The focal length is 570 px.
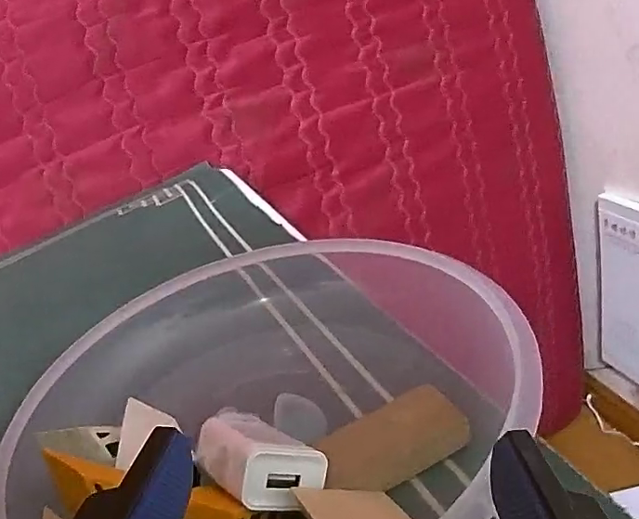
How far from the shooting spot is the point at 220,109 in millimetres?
634

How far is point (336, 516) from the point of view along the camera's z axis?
16.4 cm

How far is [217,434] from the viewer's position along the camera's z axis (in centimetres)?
19.1

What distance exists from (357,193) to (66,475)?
0.59 metres

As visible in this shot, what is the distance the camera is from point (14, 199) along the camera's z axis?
580 millimetres

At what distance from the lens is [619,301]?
2.746 ft

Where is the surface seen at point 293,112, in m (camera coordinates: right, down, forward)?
(-0.032, -0.173, 0.662)

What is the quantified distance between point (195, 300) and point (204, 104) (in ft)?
1.26

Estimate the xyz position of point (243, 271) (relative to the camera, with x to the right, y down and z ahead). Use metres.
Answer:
(-0.041, 0.006, 0.309)

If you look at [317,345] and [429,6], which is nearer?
[317,345]

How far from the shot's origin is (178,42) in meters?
0.59

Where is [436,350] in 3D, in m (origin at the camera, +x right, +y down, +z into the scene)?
(0.053, 0.041, 0.251)

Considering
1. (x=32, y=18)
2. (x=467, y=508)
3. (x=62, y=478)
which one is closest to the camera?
(x=467, y=508)

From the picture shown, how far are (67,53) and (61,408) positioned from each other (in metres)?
0.45

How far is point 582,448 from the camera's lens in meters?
0.97

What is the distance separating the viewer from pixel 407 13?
26.37 inches

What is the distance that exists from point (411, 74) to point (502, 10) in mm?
178

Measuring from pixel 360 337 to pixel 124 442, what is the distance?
129 millimetres

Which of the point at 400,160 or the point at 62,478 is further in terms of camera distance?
the point at 400,160

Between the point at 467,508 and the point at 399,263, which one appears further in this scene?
the point at 399,263

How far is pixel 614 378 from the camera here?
93.2cm

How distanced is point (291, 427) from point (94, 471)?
9.1 cm

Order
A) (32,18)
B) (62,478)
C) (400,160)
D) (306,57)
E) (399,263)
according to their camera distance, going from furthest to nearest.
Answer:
(400,160), (306,57), (32,18), (399,263), (62,478)
